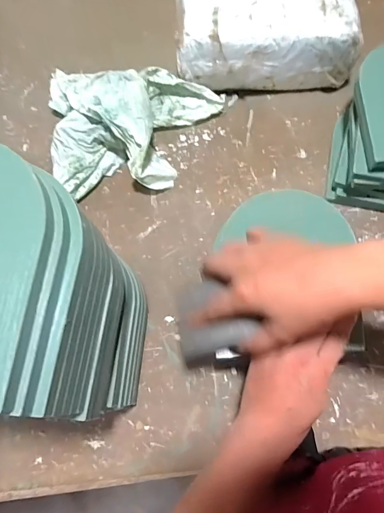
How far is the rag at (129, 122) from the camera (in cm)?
47.3
